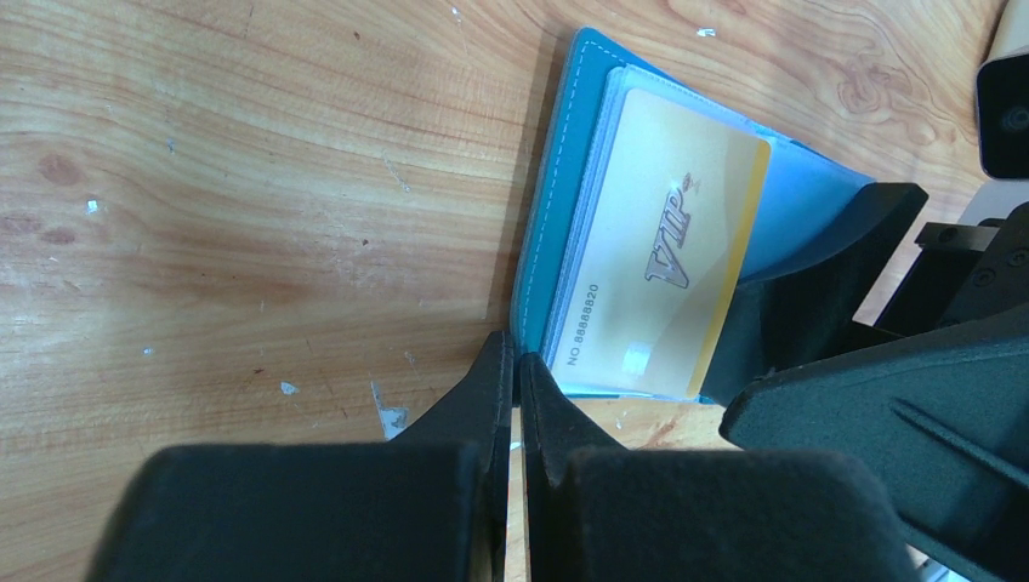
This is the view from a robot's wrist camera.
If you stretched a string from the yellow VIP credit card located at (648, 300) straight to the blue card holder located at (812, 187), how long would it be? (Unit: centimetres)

About 8.2 cm.

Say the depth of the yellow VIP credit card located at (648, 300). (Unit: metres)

Maybe 0.164 m.

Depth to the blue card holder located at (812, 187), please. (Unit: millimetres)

It's about 189 mm away.

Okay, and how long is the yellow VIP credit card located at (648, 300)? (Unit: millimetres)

89 mm, roughly.

